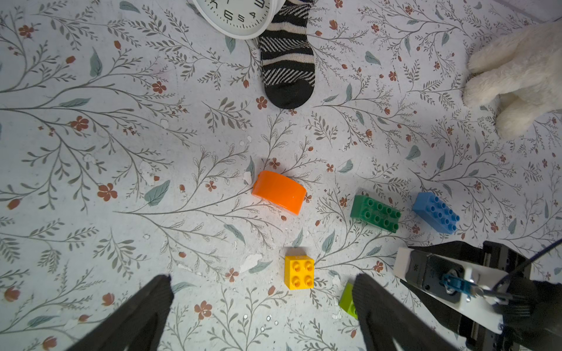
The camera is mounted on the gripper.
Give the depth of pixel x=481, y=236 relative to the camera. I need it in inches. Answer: ~13.3 in.
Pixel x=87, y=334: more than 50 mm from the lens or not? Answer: Yes.
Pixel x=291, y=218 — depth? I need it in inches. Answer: ~10.3 in.
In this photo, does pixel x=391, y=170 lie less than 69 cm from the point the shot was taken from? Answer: Yes.
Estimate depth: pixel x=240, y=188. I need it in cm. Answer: ~25.0 cm.
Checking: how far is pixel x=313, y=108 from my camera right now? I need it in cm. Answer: ~28.4 cm.
